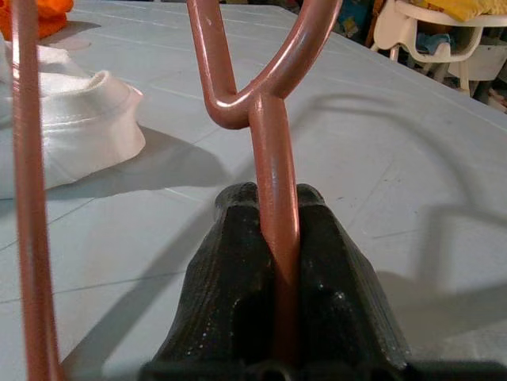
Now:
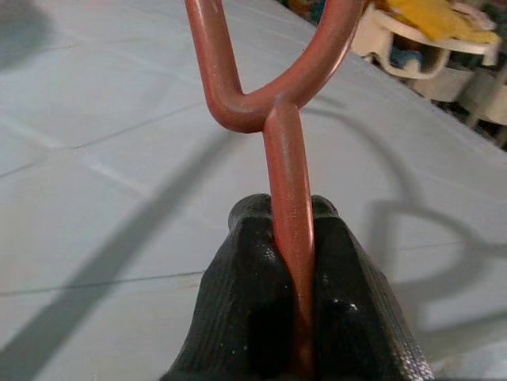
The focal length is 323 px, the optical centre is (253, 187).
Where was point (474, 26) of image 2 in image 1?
out of view
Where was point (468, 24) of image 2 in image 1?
out of view
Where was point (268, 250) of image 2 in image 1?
on the gripper
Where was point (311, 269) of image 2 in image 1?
on the gripper
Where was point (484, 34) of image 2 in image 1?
out of view
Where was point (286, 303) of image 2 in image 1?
on the gripper
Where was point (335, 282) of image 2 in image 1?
on the gripper
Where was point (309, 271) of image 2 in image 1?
on the gripper
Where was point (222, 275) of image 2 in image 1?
on the gripper
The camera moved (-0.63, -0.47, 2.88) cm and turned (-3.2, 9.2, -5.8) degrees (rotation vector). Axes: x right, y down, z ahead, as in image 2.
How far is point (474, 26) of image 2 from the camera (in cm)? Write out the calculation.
Same point in image 1: out of view, so can't triangulate
Estimated depth ≈ 95.4 cm
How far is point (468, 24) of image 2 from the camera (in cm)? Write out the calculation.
Same point in image 1: out of view, so can't triangulate
Estimated depth ≈ 95.5 cm
